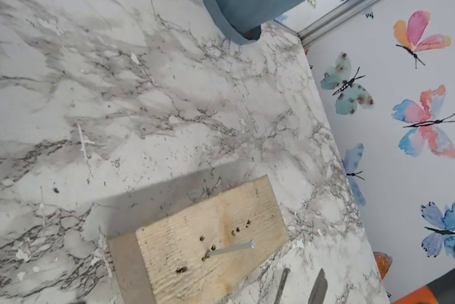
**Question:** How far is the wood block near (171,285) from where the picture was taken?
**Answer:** approx. 25.0 cm

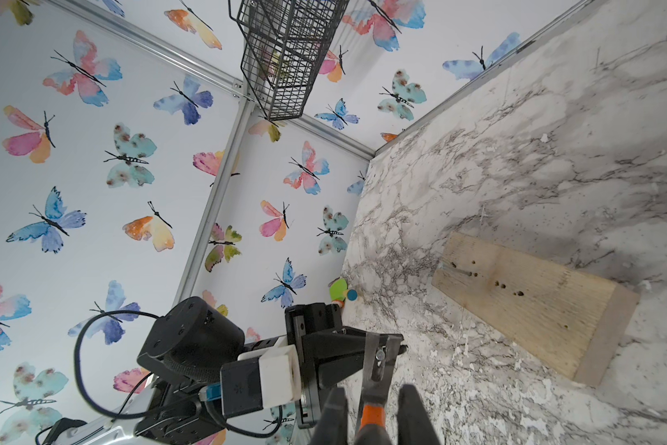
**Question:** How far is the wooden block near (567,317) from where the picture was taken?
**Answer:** approx. 22.9 cm

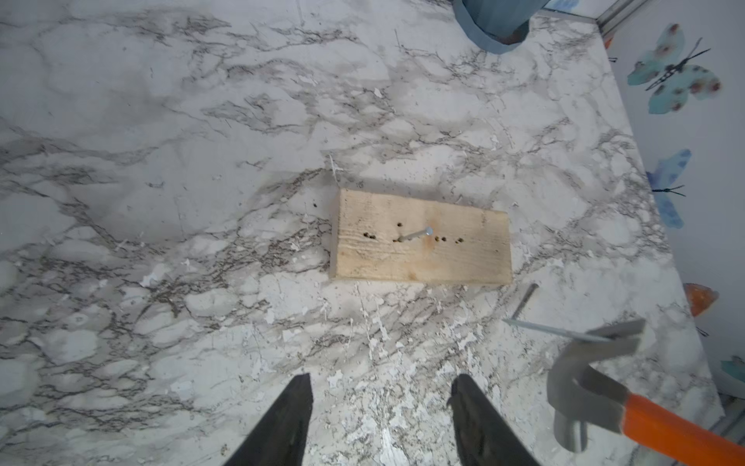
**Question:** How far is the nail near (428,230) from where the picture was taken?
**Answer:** approx. 26.9 cm

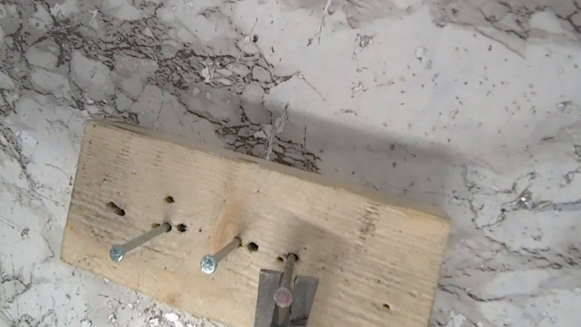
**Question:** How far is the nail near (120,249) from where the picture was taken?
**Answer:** approx. 20.3 cm

